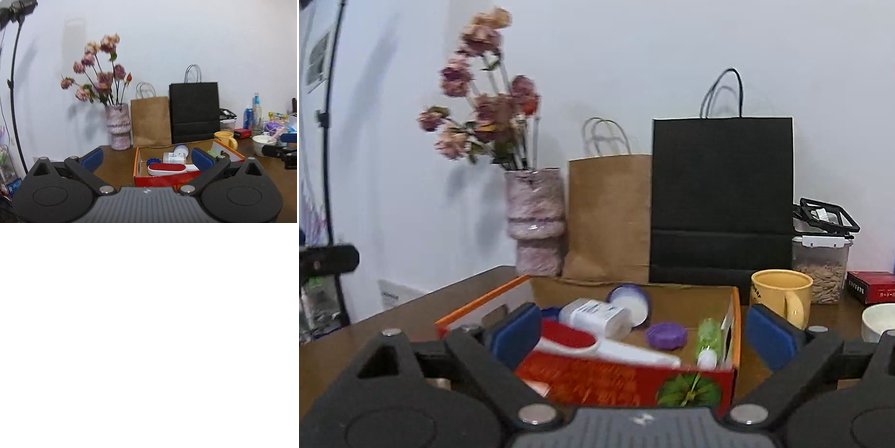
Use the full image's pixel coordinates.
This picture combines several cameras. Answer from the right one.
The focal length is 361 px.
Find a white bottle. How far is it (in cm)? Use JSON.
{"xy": [596, 316], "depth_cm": 46.7}
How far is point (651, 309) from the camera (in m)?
0.52
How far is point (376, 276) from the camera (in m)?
1.18
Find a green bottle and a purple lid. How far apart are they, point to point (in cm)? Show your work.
Green bottle: pixel (707, 339), depth ≈ 42.2 cm
Purple lid: pixel (667, 335), depth ≈ 45.1 cm
Offset across the image ≈ 4.8 cm
Depth offset = 45.1 - 42.2 = 2.9 cm
Distance = √(offset across the image² + depth offset²) = √(4.8² + 2.9²) = 5.6 cm
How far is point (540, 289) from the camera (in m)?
0.56
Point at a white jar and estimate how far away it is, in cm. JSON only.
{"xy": [631, 300], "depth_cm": 51.2}
